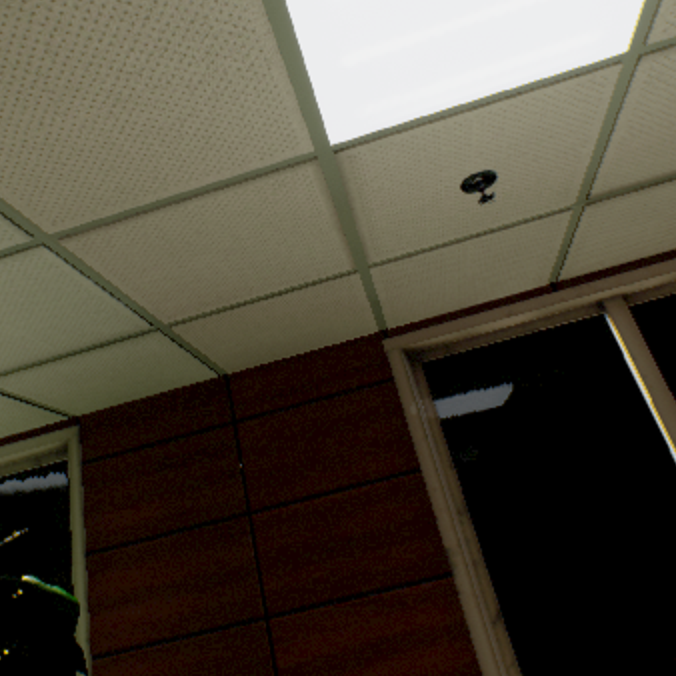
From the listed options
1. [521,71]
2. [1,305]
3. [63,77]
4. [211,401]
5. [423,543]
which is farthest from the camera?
[211,401]

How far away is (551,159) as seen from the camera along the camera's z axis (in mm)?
2437

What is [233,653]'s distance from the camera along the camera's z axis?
3587 mm

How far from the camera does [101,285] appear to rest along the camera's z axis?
99.5 inches

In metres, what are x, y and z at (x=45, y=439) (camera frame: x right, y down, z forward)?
(-1.84, 0.61, 4.04)

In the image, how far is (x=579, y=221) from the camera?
3.07m

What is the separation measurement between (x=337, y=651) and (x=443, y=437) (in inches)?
47.3

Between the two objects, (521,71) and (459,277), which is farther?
(459,277)

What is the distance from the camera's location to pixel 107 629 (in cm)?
371

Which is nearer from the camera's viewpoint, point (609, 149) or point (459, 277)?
point (609, 149)

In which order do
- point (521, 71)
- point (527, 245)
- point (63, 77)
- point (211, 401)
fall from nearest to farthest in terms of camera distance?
point (63, 77), point (521, 71), point (527, 245), point (211, 401)

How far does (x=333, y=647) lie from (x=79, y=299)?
217 cm

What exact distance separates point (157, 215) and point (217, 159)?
352 mm

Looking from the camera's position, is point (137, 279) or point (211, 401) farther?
point (211, 401)

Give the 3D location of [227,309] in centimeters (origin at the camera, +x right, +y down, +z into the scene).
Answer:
(-54, -15, 306)

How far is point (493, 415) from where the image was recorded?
3879mm

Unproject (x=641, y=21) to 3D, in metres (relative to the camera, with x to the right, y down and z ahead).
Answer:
(0.89, -0.93, 1.82)

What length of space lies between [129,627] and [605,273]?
3278 millimetres

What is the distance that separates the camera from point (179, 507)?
3.83 metres

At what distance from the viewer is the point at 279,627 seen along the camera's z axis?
3.59 m

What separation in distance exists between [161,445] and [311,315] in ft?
4.34

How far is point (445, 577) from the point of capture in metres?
3.53

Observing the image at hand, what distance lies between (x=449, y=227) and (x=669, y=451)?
6.10 feet
